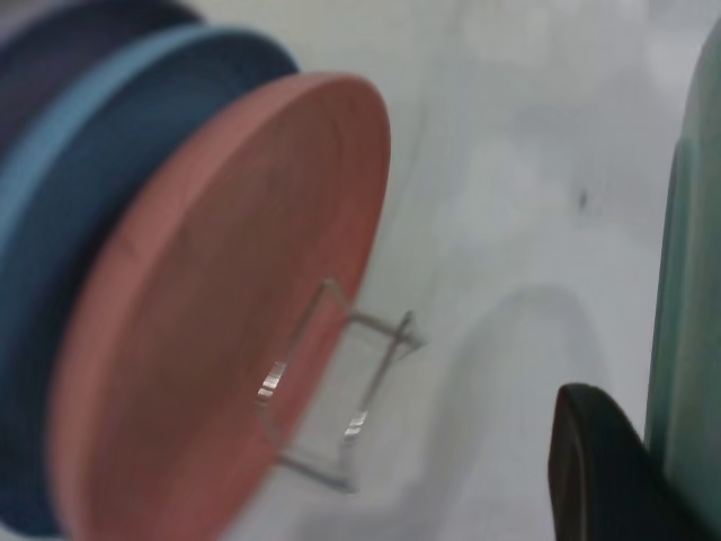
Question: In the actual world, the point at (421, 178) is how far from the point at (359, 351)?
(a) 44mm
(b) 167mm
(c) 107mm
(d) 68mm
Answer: (c) 107mm

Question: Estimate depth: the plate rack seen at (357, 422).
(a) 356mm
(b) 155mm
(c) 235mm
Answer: (a) 356mm

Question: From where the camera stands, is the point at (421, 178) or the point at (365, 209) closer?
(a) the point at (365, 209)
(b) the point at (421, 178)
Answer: (a) the point at (365, 209)

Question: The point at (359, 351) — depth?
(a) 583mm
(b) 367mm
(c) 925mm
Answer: (b) 367mm

